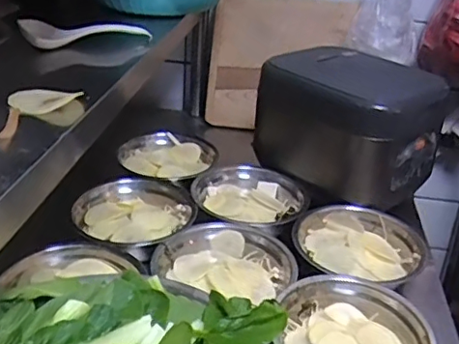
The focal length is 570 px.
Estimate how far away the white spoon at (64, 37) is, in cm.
83.3
